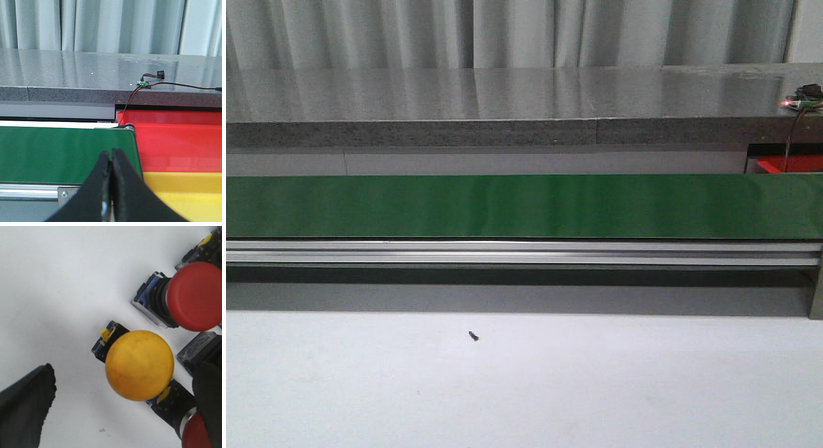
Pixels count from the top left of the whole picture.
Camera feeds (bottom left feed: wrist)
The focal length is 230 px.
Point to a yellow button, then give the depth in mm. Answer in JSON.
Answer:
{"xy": [139, 364], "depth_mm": 119}

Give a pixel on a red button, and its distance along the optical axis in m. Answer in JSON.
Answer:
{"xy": [198, 295], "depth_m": 0.120}

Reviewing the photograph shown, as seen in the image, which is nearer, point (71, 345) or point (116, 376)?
point (116, 376)

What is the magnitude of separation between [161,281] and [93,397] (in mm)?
109

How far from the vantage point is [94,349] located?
6.76 inches

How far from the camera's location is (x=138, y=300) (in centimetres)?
17.1

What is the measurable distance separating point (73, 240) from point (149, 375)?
4.84 inches

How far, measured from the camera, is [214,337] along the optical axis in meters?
0.182

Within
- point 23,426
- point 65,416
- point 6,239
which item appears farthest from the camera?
point 65,416

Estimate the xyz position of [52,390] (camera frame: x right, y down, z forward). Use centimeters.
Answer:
(-2.8, 2.5, 11.3)

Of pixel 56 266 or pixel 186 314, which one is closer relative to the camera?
pixel 186 314

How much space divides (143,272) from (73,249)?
2.34 inches

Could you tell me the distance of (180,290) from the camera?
0.118 meters

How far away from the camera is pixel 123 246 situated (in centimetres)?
18.5

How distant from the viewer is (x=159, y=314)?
16.3 centimetres

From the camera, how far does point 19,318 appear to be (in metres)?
0.178

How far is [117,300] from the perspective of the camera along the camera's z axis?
0.619ft

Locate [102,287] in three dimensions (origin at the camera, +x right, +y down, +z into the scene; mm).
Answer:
(-7, -41, 186)

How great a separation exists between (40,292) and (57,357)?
2.07 inches
